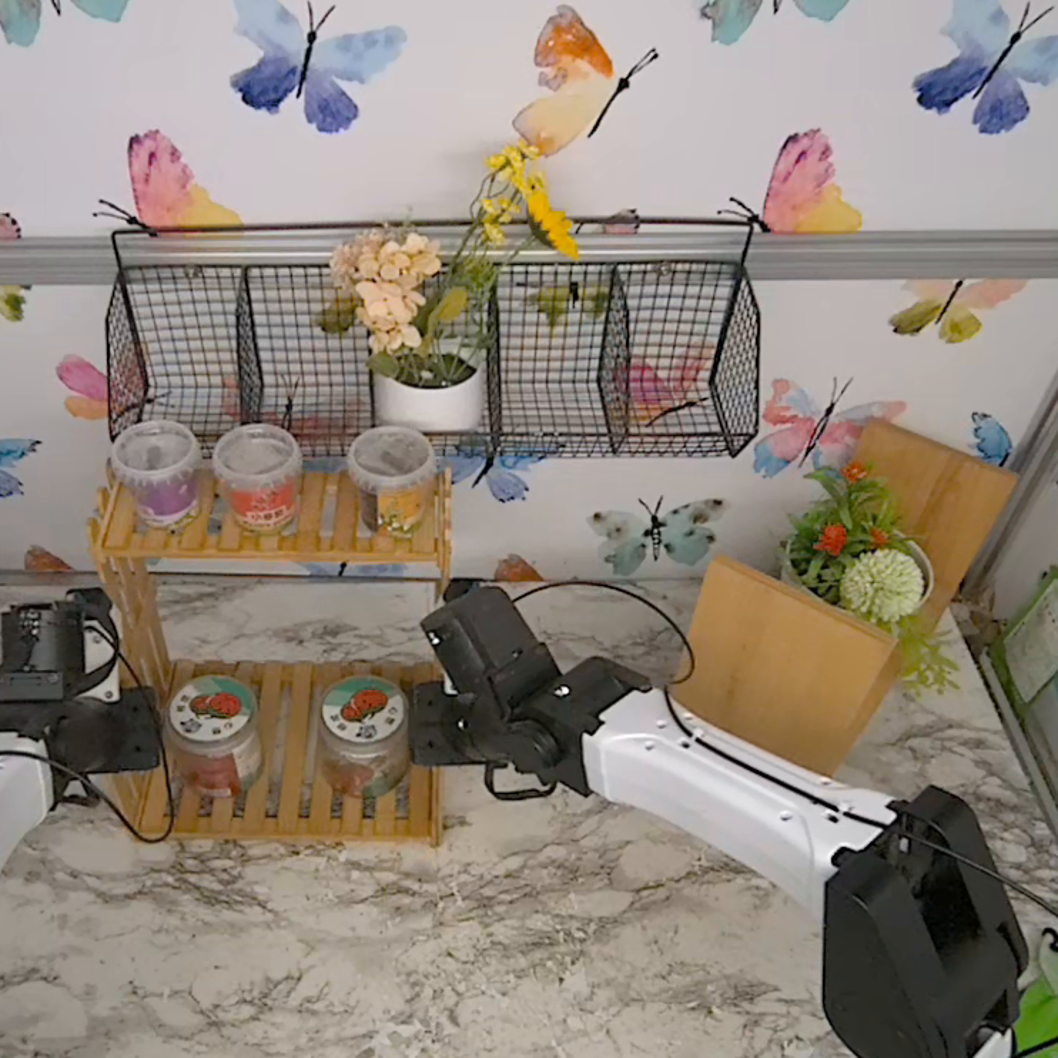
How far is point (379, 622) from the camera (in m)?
1.193
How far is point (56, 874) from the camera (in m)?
0.993
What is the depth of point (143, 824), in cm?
100.7
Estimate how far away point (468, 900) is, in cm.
97.7
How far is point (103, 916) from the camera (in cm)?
97.2
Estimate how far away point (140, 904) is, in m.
0.977
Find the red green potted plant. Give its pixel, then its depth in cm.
(850, 552), 93.9 cm
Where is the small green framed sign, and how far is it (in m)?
(1054, 628), 1.121 m
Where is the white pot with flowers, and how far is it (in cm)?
(418, 300), 83.7 cm
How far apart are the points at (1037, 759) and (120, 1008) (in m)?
0.955
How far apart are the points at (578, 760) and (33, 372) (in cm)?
72.3
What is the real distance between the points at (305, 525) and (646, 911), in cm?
46.0
